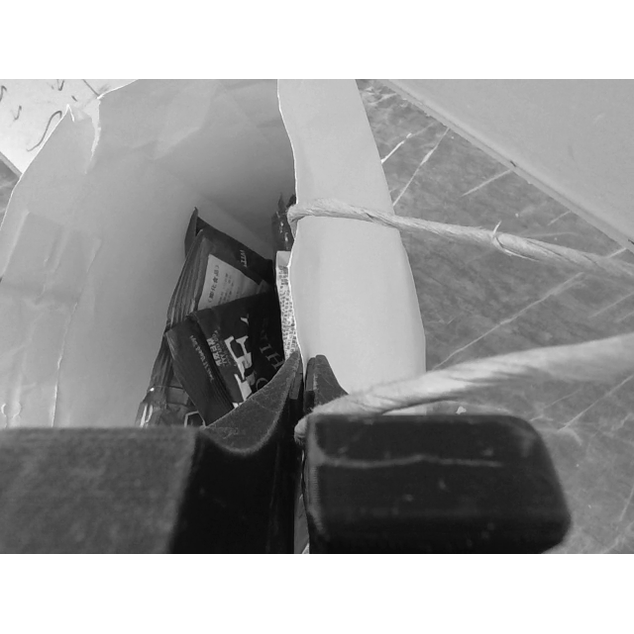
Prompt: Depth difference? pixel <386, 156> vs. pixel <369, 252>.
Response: 26.4 cm

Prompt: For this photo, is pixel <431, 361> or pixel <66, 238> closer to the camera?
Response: Pixel <66, 238>

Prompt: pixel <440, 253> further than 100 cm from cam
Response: No

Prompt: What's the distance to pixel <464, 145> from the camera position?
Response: 47.2 cm

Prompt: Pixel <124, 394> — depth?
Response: 27.9 cm

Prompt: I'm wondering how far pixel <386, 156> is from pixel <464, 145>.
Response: 9.4 cm

